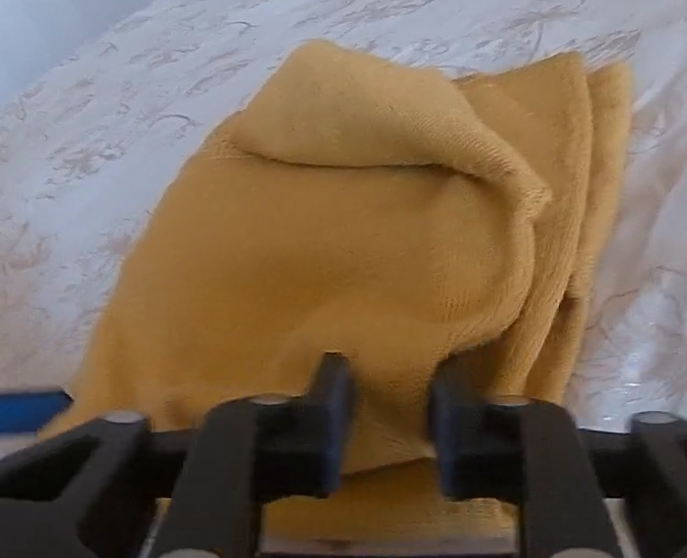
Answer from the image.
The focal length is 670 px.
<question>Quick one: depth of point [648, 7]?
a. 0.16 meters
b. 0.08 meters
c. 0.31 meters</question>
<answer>c</answer>
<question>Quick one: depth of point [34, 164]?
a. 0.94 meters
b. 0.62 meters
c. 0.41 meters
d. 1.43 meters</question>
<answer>b</answer>
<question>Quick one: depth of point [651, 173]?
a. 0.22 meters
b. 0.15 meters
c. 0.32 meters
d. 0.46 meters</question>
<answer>a</answer>
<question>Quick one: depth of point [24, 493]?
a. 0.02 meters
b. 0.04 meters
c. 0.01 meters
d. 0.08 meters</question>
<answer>d</answer>
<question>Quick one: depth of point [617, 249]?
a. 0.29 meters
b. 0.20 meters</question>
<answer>b</answer>
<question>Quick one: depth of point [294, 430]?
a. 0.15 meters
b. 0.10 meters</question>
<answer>b</answer>
